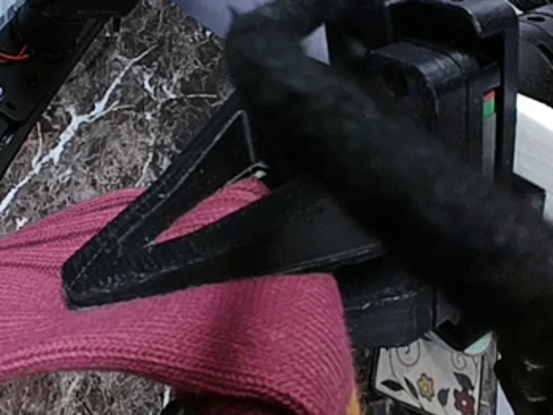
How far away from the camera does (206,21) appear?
26.71 inches

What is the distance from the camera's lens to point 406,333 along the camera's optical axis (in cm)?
12.6

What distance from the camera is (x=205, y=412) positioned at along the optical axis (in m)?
0.090

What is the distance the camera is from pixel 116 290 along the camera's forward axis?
104 millimetres

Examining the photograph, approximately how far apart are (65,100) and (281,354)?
1.471 feet

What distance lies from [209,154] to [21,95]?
1.259 feet

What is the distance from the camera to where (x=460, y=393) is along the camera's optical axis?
66.4cm

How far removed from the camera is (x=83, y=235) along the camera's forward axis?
12.3cm

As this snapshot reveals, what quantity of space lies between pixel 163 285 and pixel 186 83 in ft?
1.649

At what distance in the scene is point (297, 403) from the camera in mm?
84

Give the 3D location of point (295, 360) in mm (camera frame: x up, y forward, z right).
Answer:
(-26, 90, 3)

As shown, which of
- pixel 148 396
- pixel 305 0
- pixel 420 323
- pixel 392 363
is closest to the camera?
pixel 305 0

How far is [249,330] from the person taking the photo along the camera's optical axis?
0.094 metres

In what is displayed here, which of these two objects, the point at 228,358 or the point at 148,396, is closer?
the point at 228,358

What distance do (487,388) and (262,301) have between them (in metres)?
0.742

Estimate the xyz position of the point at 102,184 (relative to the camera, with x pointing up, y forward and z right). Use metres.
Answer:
(0.019, 0.471, -0.156)

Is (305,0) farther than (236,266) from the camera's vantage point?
No

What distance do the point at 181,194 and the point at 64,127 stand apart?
1.266ft

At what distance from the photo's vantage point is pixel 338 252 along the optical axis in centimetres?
10.7

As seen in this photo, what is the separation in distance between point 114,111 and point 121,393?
262 millimetres

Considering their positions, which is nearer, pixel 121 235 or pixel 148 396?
pixel 121 235

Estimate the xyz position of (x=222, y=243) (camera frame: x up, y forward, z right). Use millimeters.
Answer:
(-7, 105, -10)

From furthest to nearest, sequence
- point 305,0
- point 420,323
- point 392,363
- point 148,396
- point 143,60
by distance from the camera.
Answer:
point 392,363, point 143,60, point 148,396, point 420,323, point 305,0
